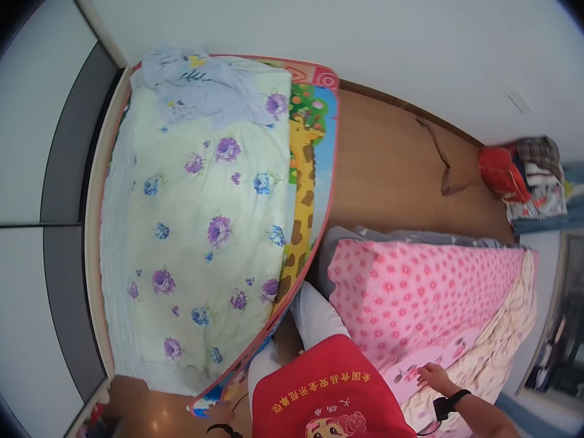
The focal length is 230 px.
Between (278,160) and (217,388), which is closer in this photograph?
(217,388)

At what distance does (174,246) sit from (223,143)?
0.517 metres

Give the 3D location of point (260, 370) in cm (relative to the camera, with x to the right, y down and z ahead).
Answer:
(-10.2, 47.3, 58.6)

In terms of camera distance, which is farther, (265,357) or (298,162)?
(298,162)

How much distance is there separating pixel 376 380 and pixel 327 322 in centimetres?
24.6

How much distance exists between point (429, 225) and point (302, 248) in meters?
0.916

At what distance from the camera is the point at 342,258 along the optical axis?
0.746 m

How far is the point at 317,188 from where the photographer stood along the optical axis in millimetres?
1024

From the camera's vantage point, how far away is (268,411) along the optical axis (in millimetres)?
379

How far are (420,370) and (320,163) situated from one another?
942mm

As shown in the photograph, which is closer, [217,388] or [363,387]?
[363,387]

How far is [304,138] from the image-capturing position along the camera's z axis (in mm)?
1064

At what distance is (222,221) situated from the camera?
0.964 metres

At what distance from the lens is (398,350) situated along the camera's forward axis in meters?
0.589

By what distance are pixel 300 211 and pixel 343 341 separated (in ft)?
2.001

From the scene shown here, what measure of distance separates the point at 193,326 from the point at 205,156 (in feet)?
2.615

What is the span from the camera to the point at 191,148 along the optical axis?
919 millimetres

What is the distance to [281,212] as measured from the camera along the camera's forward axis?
0.990 m

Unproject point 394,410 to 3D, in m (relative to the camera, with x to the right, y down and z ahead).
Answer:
(0.239, 0.448, 0.341)

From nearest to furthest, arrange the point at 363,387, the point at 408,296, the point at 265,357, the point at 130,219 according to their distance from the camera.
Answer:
the point at 363,387 < the point at 408,296 < the point at 265,357 < the point at 130,219

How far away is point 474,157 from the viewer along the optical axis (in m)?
1.357

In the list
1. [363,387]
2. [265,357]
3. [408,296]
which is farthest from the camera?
[265,357]

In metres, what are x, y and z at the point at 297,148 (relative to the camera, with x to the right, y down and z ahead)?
(0.024, -0.346, 1.064)
